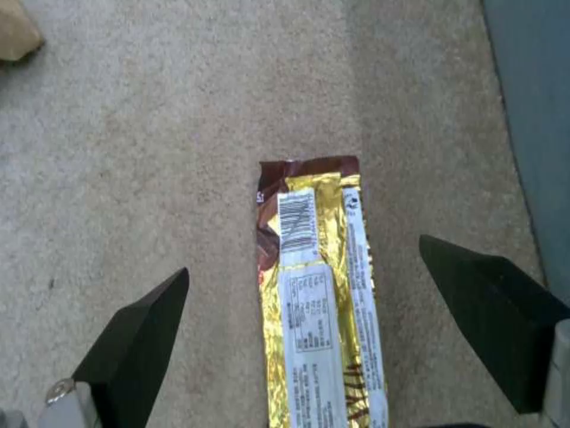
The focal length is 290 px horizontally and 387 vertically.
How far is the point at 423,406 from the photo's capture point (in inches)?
6.56

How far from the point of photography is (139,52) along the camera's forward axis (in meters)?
0.212

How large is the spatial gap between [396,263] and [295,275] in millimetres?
67

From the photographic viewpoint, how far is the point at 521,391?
0.080 m

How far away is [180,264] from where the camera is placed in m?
0.177

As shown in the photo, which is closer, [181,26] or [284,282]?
[284,282]

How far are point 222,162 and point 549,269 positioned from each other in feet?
0.724

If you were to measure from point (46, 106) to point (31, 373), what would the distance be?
129 millimetres

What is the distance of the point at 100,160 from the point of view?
0.190 m

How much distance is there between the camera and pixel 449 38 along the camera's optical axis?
0.236 metres

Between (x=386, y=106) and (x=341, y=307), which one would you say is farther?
(x=386, y=106)

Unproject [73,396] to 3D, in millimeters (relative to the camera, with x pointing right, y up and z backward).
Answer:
(-48, -31, -65)

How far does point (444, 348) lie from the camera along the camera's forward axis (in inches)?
6.91

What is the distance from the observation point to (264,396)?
163 millimetres

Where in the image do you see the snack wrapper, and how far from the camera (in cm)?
(318,296), 16.8 cm

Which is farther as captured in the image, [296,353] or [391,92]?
[391,92]

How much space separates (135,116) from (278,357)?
0.502 feet

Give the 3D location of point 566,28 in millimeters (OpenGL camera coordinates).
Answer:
(165, 81, -169)
